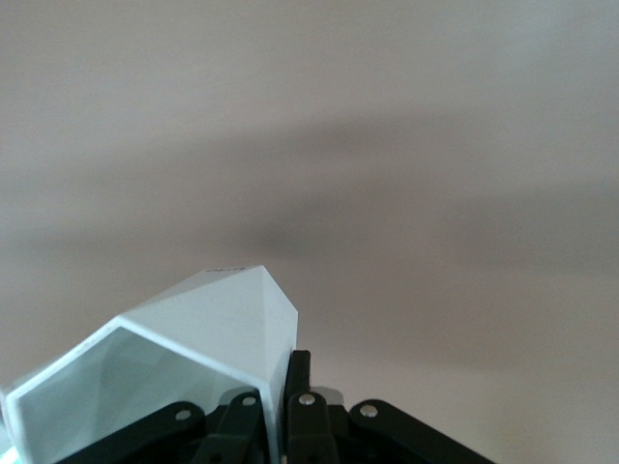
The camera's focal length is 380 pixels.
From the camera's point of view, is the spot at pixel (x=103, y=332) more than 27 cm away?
No.

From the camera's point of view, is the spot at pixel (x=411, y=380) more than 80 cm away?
No.

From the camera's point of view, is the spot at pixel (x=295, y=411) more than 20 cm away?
No.

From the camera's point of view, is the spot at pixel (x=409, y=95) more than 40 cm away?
No.

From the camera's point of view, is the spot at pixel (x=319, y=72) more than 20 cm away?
Yes.

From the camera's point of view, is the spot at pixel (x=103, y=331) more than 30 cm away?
No.

